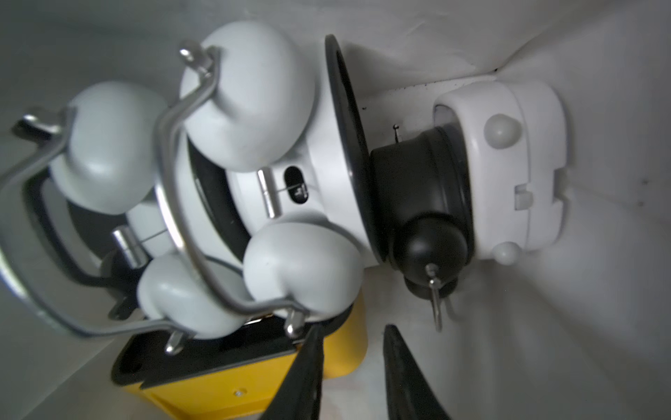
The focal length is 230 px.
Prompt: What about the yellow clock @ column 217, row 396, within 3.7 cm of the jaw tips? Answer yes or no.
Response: no

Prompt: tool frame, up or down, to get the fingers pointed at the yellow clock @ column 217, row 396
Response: down

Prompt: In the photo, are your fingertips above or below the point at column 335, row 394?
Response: above

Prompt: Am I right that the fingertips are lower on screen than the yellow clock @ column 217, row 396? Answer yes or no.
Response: no

